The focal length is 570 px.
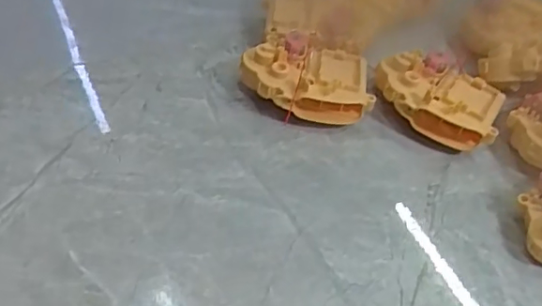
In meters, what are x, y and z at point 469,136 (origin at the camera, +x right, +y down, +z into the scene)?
(0.151, -0.012, 0.433)

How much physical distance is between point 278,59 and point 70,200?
18.2cm

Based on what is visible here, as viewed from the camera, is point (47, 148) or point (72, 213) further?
point (47, 148)

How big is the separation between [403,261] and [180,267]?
14.3 centimetres

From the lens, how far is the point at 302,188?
1.321 ft

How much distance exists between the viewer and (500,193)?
422 millimetres

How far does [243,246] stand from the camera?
0.368m

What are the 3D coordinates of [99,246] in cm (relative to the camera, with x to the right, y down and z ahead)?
(-10.6, 5.8, 35.3)

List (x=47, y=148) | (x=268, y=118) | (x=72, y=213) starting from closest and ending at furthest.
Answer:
(x=72, y=213) → (x=47, y=148) → (x=268, y=118)

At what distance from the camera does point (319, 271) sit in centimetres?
36.0

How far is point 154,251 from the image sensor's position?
35.8 cm

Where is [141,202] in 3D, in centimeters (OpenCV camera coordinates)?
(-8.7, 3.3, 38.0)

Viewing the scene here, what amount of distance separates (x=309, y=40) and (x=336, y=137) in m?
0.090

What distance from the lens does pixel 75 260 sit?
348mm

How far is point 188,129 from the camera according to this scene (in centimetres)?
43.7

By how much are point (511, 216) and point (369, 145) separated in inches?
4.45

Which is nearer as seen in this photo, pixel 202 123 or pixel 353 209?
pixel 353 209

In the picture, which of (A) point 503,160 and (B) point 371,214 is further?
(A) point 503,160

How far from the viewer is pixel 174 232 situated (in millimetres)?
370

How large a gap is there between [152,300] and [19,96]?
0.202 meters

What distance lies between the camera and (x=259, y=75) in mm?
441

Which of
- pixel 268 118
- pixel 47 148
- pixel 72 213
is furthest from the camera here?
pixel 268 118

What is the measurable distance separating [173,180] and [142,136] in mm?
47
